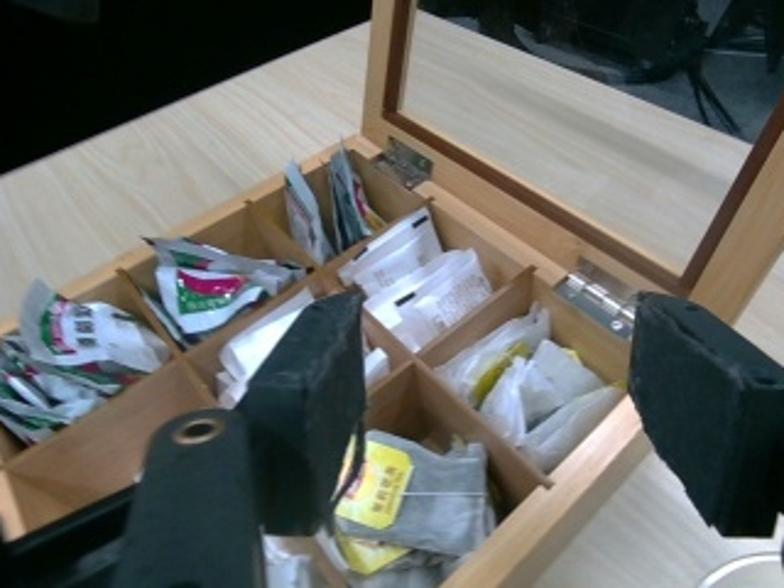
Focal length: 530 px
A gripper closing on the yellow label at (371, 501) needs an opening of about 0.7 inches.
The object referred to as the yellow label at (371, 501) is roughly 1.1 inches long.
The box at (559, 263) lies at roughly 9.5 inches from the camera.
